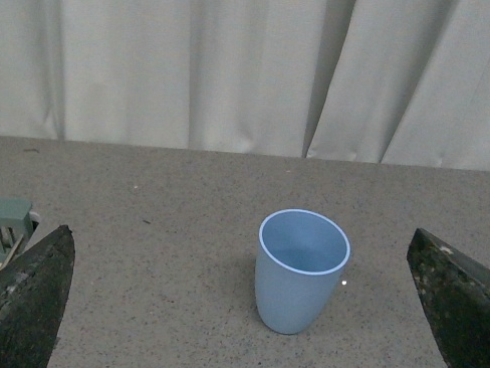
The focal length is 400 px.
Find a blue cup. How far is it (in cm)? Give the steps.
Position in the image: (303, 255)
Edge pixels: (295, 333), (308, 211)
Size in pixels = √((308 - 295)² + (333 - 211)²) = 123 px
True size ≈ 11.7 cm
Depth = focal length × true size / size in pixels = 400 × 11.7 / 123 = 38.0 cm
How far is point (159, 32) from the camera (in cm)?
55.9
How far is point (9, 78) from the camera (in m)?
0.623
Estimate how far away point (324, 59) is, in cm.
57.9
